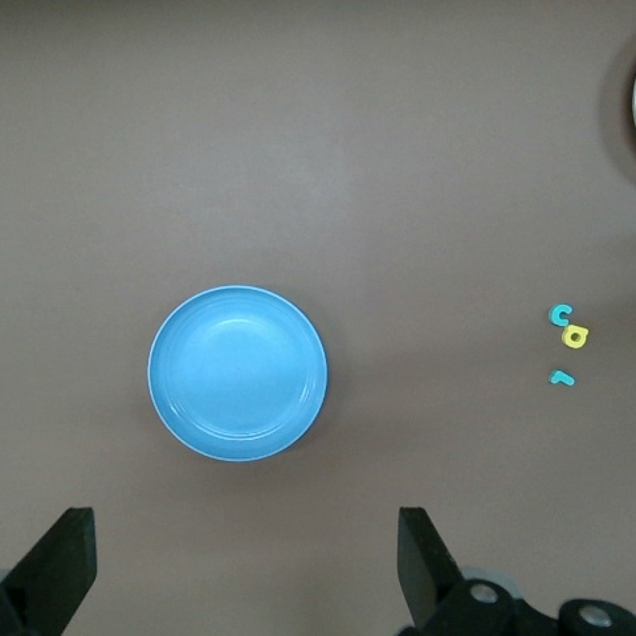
Moving forward 20cm along where it's aimed, does the hand stay short of the blue plate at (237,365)? (yes/no)
yes
Relative to my gripper, is the blue plate on the left or the right? Use a full sentence.
To center on the blue plate, the arm must translate left.
